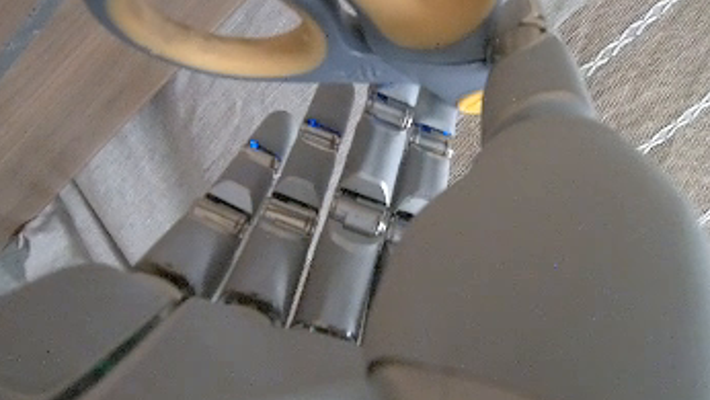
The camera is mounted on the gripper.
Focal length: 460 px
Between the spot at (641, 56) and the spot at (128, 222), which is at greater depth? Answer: the spot at (128, 222)
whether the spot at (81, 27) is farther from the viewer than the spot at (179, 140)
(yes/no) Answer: no
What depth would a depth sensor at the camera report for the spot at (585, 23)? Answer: 48.0 centimeters
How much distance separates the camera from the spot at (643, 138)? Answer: 49.9 centimeters
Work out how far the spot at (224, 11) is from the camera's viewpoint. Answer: 52.1 centimeters
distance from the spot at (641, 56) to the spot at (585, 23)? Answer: 6.9 centimeters
